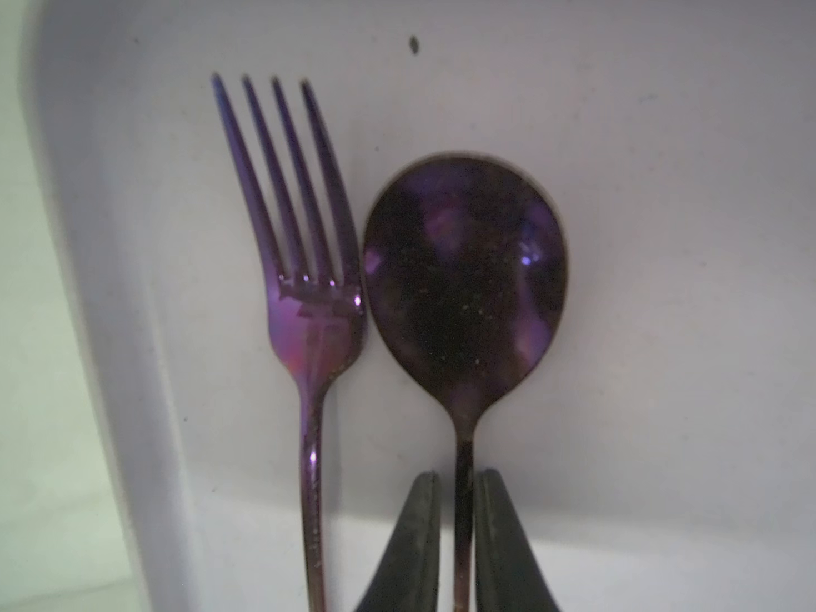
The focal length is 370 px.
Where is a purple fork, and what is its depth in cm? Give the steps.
Position in the image: (309, 302)
Edges: (270, 342), (366, 324)
Size in the image = sqrt((366 - 270)^2 + (342 - 324)^2) = 98 px
Actual size: about 2.4 cm
Depth = focal length * actual size / size in the image = 370 * 2.4 / 98 = 9.1 cm
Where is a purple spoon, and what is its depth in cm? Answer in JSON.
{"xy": [464, 279], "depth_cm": 7.6}
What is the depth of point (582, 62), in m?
0.07
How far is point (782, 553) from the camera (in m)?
0.09
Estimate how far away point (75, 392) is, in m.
0.10
